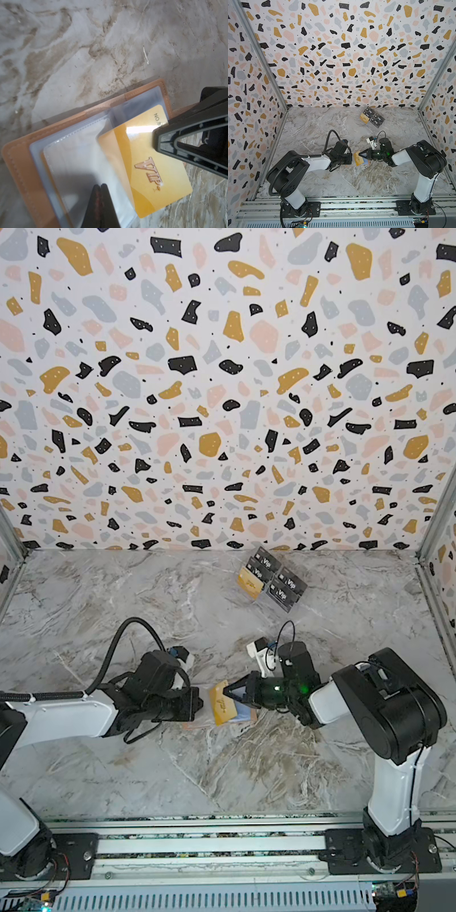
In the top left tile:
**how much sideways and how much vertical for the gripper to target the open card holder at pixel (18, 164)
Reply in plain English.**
Needs 0.052 m to the left and 0.026 m up to point at the open card holder at pixel (18, 164).

